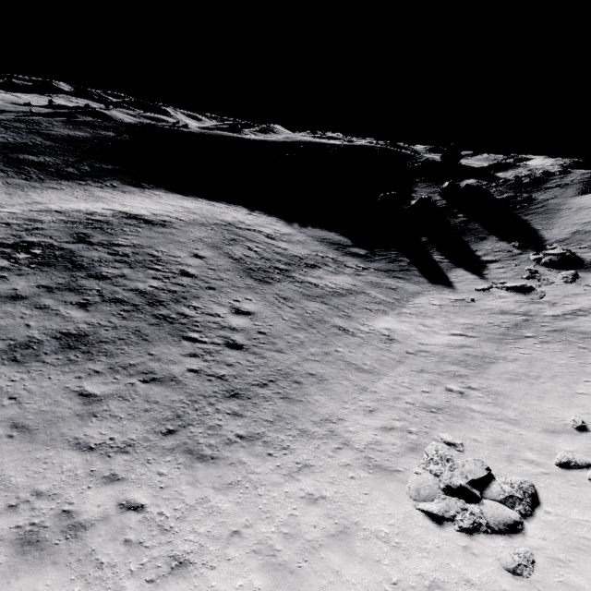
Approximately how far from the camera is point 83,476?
8633mm

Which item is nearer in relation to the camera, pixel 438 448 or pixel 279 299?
pixel 438 448

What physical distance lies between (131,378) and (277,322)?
26.1ft

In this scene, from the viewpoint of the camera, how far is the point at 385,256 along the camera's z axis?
29.5 m

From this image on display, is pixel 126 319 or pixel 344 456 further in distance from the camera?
pixel 126 319

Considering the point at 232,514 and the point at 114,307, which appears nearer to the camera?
the point at 232,514

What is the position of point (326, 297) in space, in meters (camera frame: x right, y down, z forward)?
(2.21, 0.16, 21.09)

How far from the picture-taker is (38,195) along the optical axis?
101ft

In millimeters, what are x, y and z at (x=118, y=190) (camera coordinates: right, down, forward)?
(-22198, -13157, 37094)

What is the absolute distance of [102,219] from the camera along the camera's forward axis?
26562 mm

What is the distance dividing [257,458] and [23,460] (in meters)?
6.91

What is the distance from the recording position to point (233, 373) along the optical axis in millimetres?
13383

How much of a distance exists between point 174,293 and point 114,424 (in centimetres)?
929

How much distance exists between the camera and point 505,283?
2239cm

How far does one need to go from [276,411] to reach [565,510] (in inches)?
360

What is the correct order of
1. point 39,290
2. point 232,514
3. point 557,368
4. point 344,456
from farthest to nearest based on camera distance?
1. point 39,290
2. point 557,368
3. point 344,456
4. point 232,514

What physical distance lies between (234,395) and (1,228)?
931 inches

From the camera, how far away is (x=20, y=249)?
19.7 m

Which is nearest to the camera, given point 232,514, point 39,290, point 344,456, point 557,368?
point 232,514

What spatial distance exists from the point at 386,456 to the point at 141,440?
8291 mm

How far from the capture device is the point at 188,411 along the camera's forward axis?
1125 cm

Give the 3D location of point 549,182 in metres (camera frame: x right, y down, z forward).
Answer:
(30.24, -13.45, 35.12)

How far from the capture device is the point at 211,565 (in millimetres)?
6957
